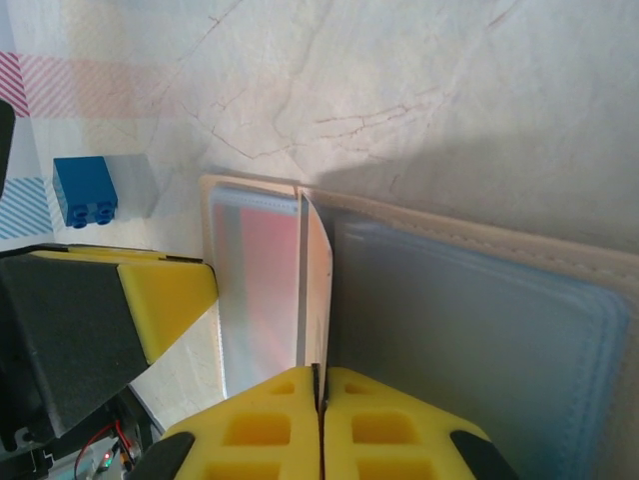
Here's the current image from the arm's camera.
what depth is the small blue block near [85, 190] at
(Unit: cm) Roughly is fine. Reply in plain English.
The small blue block near [85, 190] sits about 27 cm away.
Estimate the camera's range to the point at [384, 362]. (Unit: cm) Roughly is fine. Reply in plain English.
The camera is 11 cm from the point at [384, 362].
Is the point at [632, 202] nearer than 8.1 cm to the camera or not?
yes
